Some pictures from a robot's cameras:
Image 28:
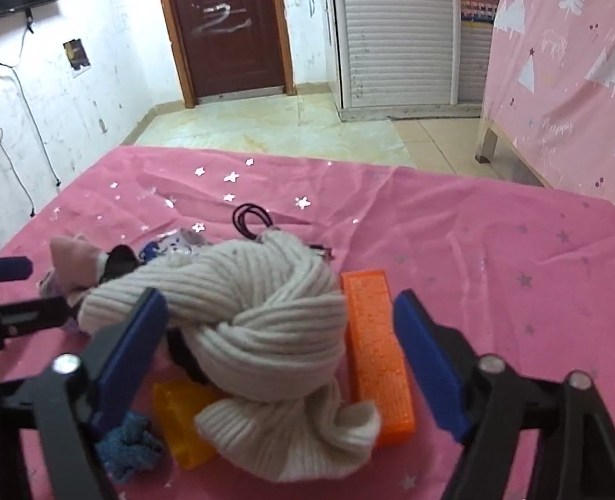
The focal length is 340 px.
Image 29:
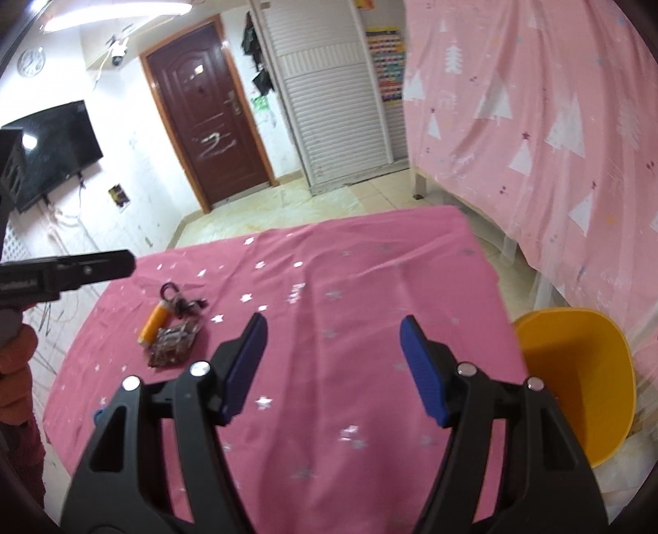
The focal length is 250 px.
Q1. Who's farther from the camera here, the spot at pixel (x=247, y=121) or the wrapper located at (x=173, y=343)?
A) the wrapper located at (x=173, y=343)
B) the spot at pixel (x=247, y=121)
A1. B) the spot at pixel (x=247, y=121)

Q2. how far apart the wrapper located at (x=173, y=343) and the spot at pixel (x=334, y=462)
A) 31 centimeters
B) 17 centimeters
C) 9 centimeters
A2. B) 17 centimeters

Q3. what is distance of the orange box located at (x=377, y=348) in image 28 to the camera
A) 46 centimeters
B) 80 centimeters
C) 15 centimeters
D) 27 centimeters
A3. C) 15 centimeters

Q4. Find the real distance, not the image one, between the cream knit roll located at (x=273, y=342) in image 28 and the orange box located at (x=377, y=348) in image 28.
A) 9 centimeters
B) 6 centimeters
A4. B) 6 centimeters

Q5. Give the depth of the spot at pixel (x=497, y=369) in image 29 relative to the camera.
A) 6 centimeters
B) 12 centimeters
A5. B) 12 centimeters

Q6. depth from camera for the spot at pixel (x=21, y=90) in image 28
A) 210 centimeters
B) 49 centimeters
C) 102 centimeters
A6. C) 102 centimeters

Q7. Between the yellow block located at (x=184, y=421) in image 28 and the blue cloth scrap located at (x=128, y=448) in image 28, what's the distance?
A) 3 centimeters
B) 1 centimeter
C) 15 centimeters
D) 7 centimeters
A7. A) 3 centimeters

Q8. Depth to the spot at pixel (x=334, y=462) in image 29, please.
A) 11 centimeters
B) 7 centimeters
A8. A) 11 centimeters

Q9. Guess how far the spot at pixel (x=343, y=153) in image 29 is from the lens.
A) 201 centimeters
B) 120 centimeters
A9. A) 201 centimeters

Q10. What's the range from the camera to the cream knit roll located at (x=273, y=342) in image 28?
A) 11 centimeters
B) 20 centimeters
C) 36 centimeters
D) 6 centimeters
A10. A) 11 centimeters

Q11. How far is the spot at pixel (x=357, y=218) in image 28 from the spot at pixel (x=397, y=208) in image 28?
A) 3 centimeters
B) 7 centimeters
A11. A) 3 centimeters

